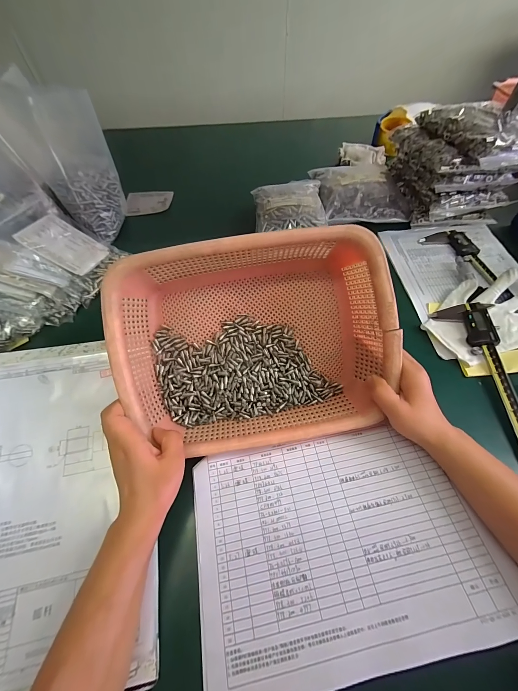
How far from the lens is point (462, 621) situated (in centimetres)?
23.7

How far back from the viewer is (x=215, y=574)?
263 mm

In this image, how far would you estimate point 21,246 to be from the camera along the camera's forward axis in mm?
450

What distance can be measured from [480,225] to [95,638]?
792 millimetres

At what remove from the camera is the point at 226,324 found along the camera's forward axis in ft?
1.13

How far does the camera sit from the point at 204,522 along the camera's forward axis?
11.27 inches

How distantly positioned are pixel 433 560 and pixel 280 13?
1.93 meters

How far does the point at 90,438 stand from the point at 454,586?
1.309 ft

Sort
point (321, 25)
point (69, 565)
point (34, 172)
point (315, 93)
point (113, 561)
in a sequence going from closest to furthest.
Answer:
point (113, 561) < point (69, 565) < point (34, 172) < point (321, 25) < point (315, 93)

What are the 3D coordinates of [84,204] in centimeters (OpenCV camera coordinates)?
(-32.9, -26.6, 51.2)

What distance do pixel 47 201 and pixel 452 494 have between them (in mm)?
781

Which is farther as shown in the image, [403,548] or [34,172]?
[34,172]

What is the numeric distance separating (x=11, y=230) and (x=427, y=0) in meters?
1.37

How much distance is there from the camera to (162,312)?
0.34 m

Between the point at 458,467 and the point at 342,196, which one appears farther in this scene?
the point at 342,196

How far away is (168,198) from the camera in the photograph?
660mm

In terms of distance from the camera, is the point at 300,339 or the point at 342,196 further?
the point at 342,196

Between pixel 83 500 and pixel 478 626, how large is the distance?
0.39 m

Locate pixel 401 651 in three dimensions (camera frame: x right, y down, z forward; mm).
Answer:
(121, 259, 230)

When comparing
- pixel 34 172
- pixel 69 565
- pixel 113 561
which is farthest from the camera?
pixel 34 172

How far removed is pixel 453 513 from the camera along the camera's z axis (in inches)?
11.08

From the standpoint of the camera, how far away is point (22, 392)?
0.33 metres

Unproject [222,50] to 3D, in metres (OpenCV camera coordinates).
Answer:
(-0.207, -1.688, 1.556)
